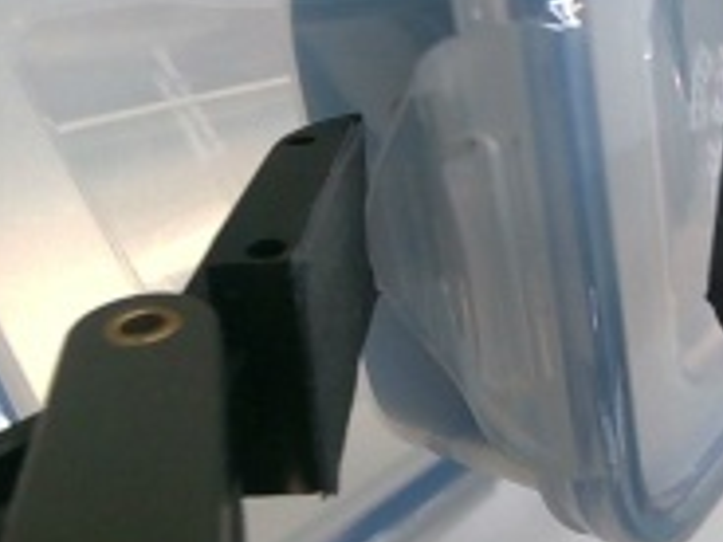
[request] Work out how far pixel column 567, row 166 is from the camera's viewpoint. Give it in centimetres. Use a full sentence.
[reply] Pixel column 567, row 166 appears at a camera distance of 10.2 centimetres.
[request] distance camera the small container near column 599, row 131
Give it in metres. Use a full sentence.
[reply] The z-distance from the camera to the small container near column 599, row 131 is 0.103 metres.
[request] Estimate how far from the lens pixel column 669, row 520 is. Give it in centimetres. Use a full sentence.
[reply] Pixel column 669, row 520 appears at a camera distance of 12.9 centimetres.
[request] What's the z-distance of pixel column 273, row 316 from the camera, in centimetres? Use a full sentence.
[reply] Measured from the camera, pixel column 273, row 316 is 8.3 centimetres away.
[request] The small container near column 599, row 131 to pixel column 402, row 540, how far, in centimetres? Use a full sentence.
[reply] The Euclidean distance from the small container near column 599, row 131 to pixel column 402, row 540 measures 36.3 centimetres.
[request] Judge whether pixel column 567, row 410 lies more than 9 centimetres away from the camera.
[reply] Yes.
